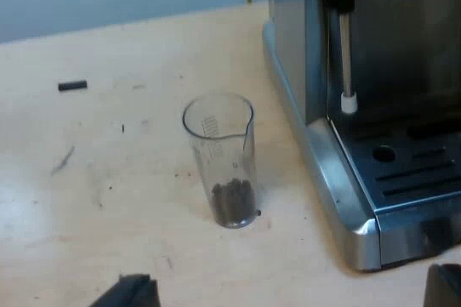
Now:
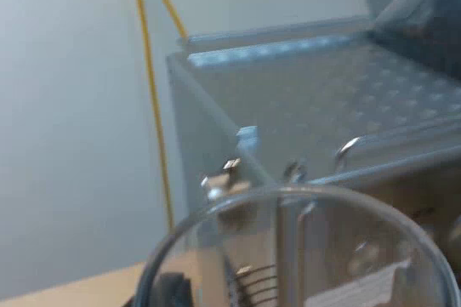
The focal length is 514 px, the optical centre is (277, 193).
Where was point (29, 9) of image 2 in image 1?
out of view
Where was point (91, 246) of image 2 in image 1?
[169, 12]
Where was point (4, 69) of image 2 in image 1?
out of view
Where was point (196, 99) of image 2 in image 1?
out of view
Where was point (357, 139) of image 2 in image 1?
out of view
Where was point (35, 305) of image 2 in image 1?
[118, 35]
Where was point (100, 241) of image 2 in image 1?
[178, 8]
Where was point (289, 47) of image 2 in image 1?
out of view
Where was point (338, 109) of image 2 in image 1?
out of view
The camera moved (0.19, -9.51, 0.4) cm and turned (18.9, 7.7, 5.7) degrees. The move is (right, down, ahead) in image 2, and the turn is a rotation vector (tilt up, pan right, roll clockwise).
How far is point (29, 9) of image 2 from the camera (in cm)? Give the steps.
Same point in image 1: out of view, so can't triangulate
Depth by eye ≈ 90.3 cm
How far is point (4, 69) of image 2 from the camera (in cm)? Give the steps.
Same point in image 1: out of view, so can't triangulate
Depth by eye ≈ 91.2 cm
